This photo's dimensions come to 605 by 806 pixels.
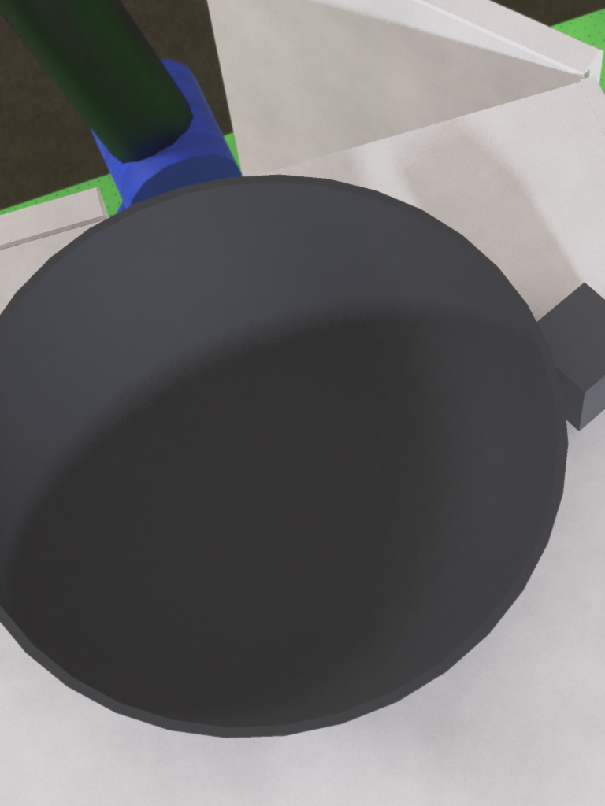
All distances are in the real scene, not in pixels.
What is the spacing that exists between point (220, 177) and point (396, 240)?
65.9 cm

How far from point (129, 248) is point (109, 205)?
0.82 metres

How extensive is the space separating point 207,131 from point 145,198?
0.06 meters

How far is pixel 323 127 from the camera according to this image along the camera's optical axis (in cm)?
74.5

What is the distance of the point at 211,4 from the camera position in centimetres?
71.4

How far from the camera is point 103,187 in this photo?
1.35 meters

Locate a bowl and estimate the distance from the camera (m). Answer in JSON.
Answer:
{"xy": [269, 456], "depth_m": 0.544}

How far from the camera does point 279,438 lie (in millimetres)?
546

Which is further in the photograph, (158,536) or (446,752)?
(158,536)

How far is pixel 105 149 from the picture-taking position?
1.19 m

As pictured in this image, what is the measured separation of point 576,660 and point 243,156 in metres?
0.38

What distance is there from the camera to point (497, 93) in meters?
0.65

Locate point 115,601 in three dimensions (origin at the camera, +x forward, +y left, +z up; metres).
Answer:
(0.516, 0.057, -0.061)

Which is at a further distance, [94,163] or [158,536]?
[94,163]

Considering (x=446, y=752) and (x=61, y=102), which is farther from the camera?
(x=61, y=102)

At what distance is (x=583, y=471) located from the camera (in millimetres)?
537

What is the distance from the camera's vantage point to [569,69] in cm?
60.7

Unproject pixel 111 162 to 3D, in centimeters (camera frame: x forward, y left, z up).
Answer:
(118.2, 13.4, 16.9)
